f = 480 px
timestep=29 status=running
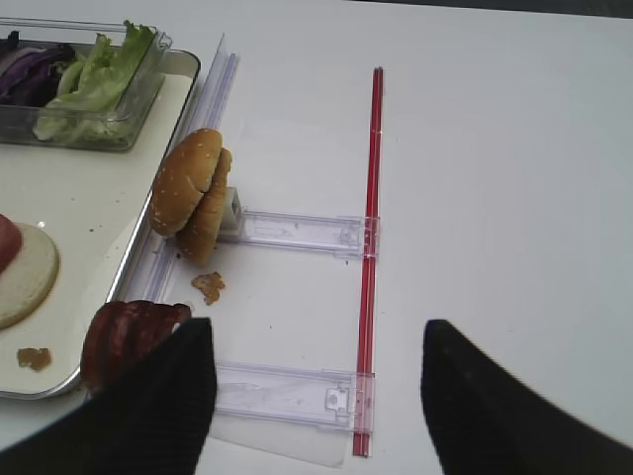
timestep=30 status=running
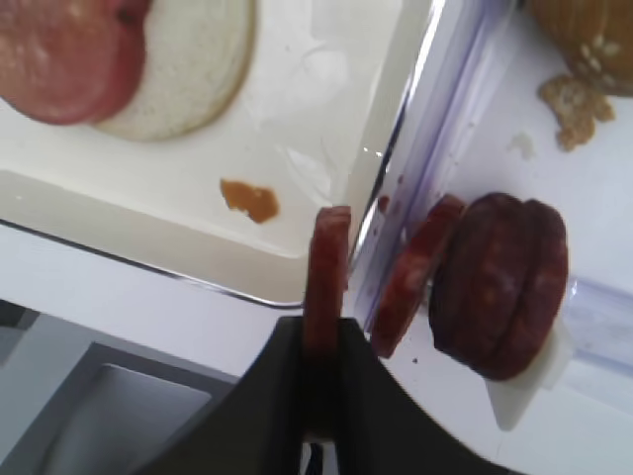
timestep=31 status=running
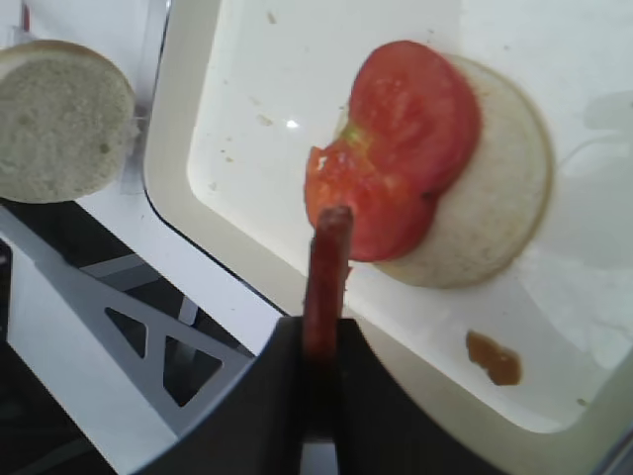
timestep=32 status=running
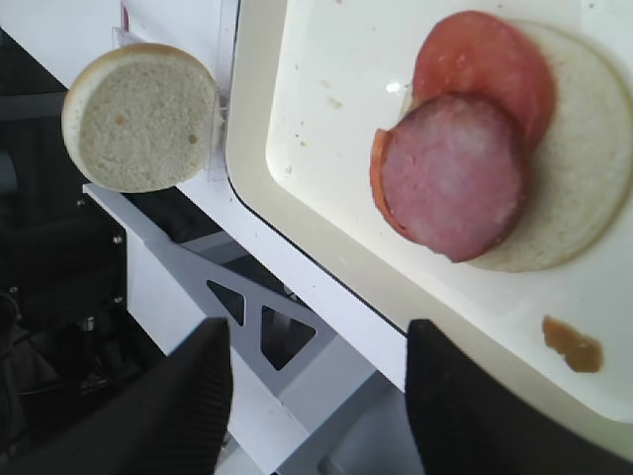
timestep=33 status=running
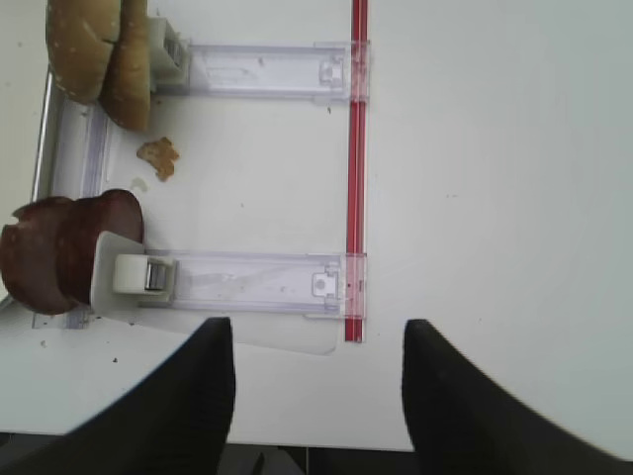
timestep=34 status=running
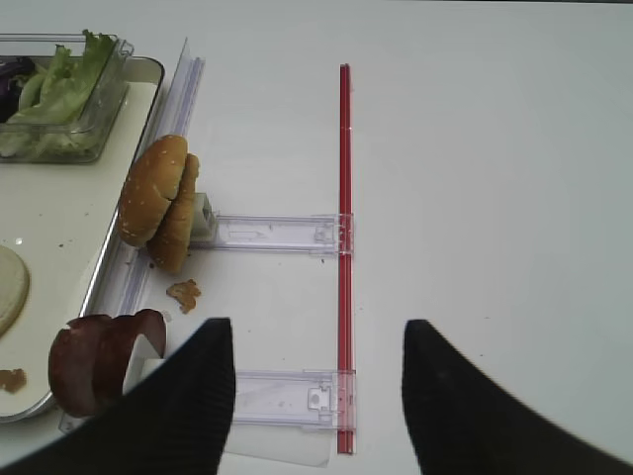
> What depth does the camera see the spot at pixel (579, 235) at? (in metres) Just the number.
0.403
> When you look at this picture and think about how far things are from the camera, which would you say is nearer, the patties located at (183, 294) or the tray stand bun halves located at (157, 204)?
tray stand bun halves
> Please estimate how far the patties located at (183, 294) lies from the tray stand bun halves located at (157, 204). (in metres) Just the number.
0.085
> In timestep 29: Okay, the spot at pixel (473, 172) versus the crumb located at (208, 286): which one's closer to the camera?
crumb located at (208, 286)
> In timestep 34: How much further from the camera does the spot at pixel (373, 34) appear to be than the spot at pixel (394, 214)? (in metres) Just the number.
0.153
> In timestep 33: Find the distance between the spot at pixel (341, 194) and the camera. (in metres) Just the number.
0.296
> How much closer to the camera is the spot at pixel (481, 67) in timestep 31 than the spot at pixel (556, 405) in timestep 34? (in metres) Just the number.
0.144
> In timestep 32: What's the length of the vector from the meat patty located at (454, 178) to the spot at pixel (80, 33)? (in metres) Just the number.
0.417
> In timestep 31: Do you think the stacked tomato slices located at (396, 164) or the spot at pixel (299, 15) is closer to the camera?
stacked tomato slices located at (396, 164)
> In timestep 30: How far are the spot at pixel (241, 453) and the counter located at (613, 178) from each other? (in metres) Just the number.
0.172
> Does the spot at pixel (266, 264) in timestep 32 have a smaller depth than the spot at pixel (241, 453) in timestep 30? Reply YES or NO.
NO
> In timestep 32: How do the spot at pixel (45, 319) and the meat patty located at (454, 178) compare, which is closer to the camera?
meat patty located at (454, 178)
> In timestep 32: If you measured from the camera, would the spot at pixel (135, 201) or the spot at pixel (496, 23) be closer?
spot at pixel (496, 23)
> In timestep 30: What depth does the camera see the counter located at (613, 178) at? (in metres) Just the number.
0.180
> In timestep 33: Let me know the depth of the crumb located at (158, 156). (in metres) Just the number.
0.301
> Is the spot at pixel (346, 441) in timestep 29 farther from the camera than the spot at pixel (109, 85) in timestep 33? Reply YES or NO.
YES
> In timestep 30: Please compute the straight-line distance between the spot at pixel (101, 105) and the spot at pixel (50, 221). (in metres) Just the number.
0.058
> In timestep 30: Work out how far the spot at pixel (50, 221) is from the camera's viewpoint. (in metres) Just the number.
0.194
